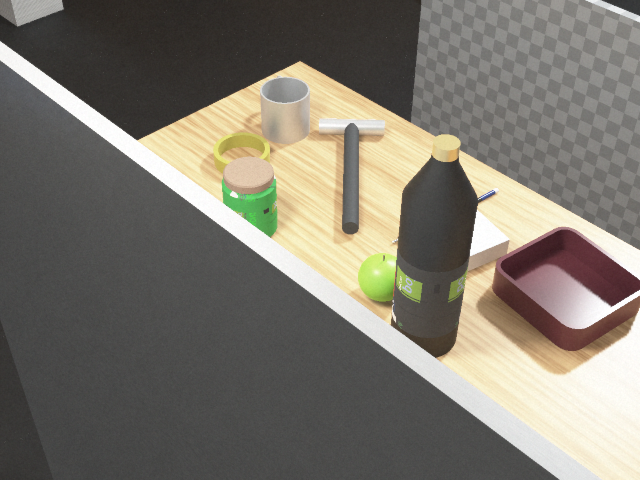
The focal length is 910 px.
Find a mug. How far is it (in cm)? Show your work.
Pixel: (285, 116)
Opposite edges: (285, 77), (285, 143)
Apparent span = 143 - 77 = 66 px
Physical span ≈ 11.4 cm
Distance from the camera = focal length * physical span / apparent span = 910 * 11.4 / 66 = 157.2 cm
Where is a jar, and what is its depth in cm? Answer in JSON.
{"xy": [252, 192], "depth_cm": 127.0}
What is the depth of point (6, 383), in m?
2.191
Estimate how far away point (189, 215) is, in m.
0.803
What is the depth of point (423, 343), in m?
1.153
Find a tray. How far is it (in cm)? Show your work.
Pixel: (567, 287)
Opposite edges: (521, 246), (616, 326)
Apparent span = sqrt((616 - 521)^2 + (326 - 246)^2) = 124 px
Physical span ≈ 16.8 cm
Distance from the camera = focal length * physical span / apparent span = 910 * 16.8 / 124 = 123.3 cm
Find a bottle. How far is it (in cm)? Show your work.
Pixel: (434, 249)
Opposite edges: (398, 239), (470, 250)
Apparent span = sqrt((470 - 398)^2 + (250 - 239)^2) = 73 px
Physical span ≈ 8.4 cm
Distance from the camera = focal length * physical span / apparent span = 910 * 8.4 / 73 = 104.7 cm
